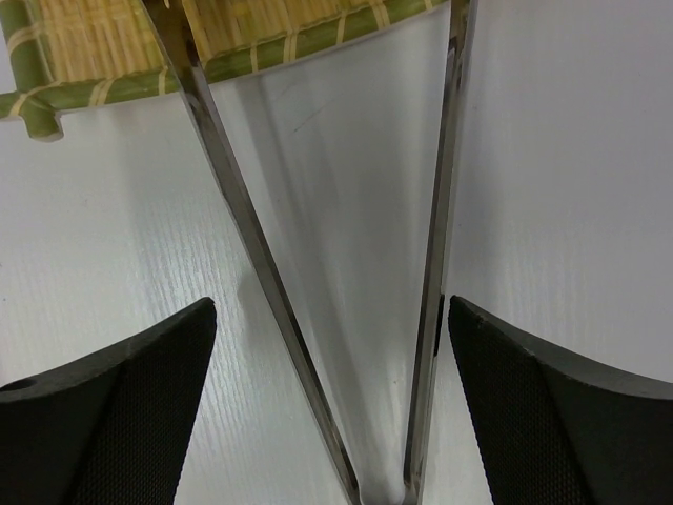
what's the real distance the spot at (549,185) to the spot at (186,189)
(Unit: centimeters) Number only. 14.1
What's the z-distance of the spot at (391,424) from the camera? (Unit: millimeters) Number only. 173
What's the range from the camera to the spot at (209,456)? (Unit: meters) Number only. 0.177
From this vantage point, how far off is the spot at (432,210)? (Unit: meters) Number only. 0.161
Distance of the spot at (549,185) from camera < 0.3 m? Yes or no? yes
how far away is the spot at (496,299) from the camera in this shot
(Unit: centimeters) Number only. 16.5
